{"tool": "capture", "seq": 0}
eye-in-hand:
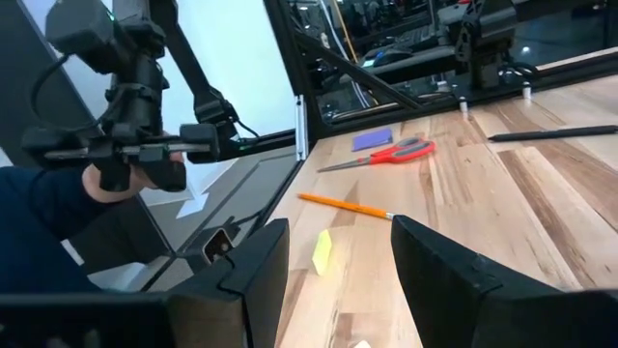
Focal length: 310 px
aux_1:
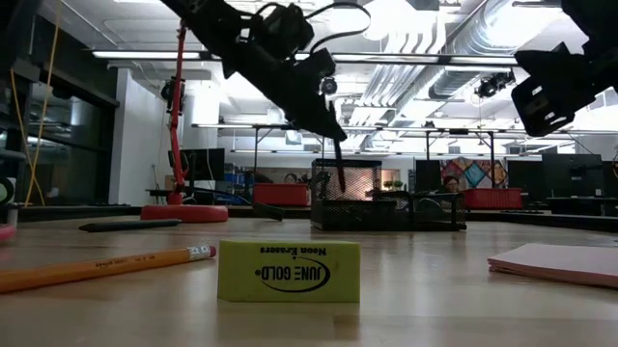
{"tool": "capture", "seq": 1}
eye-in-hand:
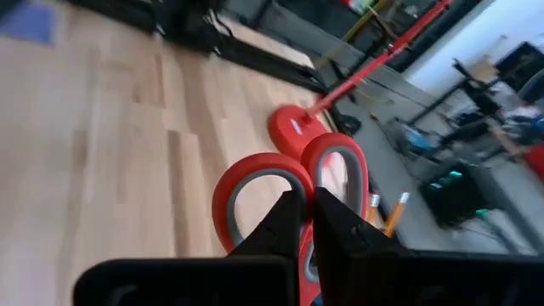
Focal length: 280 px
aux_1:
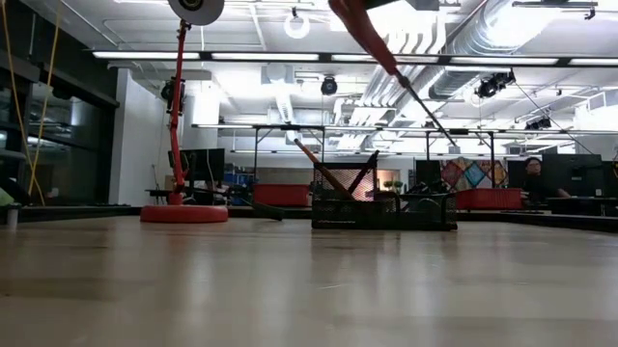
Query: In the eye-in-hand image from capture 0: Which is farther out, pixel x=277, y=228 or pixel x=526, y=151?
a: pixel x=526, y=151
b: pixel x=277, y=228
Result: a: pixel x=526, y=151
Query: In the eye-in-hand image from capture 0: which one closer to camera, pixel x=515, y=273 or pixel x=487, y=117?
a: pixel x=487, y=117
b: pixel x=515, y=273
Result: b: pixel x=515, y=273
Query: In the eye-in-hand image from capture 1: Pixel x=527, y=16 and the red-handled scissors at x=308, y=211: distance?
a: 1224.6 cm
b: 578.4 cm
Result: b: 578.4 cm
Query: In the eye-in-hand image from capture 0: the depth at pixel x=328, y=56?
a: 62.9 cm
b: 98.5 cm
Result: a: 62.9 cm
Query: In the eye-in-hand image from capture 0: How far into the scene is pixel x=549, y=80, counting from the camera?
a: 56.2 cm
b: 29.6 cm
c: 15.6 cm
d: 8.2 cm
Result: a: 56.2 cm
